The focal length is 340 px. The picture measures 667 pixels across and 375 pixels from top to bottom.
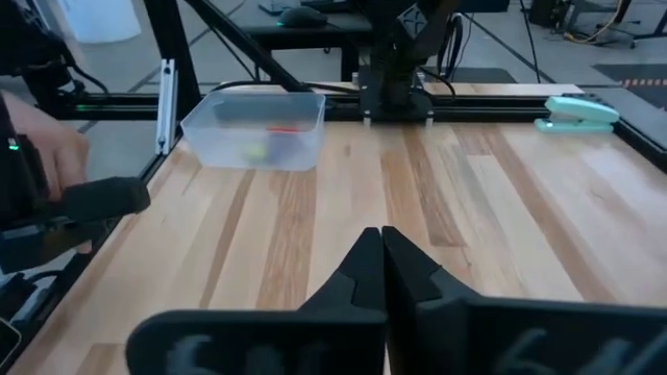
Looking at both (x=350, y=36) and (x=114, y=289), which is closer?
(x=114, y=289)

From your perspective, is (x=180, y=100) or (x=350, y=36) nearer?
(x=180, y=100)

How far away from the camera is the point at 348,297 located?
62 millimetres

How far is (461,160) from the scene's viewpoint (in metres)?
0.506

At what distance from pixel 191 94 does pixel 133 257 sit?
0.310 metres

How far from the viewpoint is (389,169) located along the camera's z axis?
0.490 metres

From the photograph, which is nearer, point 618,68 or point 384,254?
point 384,254

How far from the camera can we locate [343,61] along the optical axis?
2.979 ft

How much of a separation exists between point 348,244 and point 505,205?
209 millimetres

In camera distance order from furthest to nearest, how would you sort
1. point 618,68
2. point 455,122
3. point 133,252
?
1. point 618,68
2. point 455,122
3. point 133,252

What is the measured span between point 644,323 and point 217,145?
0.481m

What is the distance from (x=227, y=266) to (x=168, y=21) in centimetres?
38.7

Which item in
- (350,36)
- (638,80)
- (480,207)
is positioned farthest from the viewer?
(638,80)

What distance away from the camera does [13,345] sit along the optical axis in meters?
0.281

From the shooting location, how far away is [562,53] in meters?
3.418

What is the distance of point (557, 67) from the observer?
3110 mm

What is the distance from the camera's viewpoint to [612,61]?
3.210m

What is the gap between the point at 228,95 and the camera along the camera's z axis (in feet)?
1.767

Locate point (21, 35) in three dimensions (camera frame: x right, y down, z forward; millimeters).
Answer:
(-490, -235, 517)

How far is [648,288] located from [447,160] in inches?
10.48

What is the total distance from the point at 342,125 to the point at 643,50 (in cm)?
439.9

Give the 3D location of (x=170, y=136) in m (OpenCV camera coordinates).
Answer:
(-0.264, -0.081, 0.527)

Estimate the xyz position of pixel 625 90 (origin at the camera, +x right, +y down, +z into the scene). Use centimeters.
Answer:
(230.6, -79.5, 270.1)
